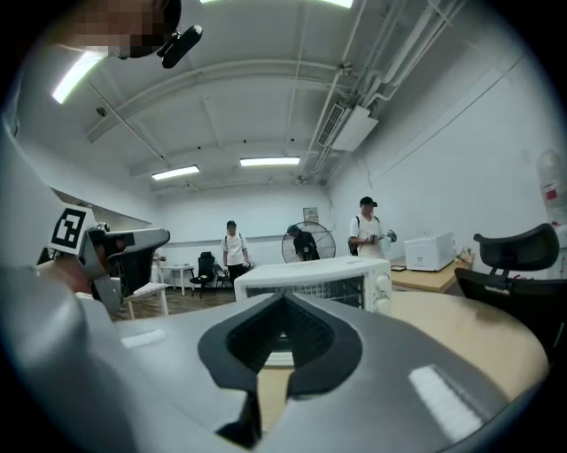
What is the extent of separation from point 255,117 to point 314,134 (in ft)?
3.852

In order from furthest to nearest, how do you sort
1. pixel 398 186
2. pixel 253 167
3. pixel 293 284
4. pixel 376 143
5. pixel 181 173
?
pixel 253 167 → pixel 181 173 → pixel 376 143 → pixel 398 186 → pixel 293 284

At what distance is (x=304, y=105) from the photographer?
1.942 metres

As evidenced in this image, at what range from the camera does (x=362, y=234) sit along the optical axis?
5.258ft

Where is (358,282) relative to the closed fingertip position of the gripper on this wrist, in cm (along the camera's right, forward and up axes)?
(24.0, 25.1, -12.3)

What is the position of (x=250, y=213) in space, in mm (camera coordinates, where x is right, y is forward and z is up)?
(-975, 3944, 359)

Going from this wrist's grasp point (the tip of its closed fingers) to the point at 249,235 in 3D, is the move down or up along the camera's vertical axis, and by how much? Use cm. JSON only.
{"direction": "down", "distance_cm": 25.4}

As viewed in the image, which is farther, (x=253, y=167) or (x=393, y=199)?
(x=253, y=167)

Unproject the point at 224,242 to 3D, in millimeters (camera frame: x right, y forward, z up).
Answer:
(-1170, 2549, -352)

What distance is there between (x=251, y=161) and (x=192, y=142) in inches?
58.59

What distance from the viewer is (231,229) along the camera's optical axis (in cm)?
252.2

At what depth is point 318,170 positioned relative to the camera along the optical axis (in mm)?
3476

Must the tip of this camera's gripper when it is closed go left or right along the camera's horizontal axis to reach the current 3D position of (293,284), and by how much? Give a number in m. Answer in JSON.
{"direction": "right", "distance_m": 0.037}

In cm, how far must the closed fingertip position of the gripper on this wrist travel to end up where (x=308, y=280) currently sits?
25.2

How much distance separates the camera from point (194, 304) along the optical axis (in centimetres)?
234.5

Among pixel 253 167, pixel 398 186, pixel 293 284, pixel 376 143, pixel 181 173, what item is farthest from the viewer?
pixel 253 167

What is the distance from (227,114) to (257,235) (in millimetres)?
3092

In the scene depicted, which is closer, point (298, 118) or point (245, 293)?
point (245, 293)

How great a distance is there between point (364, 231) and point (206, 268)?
12.703ft

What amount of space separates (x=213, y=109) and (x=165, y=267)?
404.5 cm

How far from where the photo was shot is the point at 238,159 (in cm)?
319.9

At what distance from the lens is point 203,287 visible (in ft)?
10.219

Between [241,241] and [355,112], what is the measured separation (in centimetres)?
303.4

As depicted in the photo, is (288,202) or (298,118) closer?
(298,118)

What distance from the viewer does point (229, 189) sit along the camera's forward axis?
3.953m

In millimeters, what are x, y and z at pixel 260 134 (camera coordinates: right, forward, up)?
(-470, 2553, 1983)

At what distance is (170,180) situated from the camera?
3214 mm
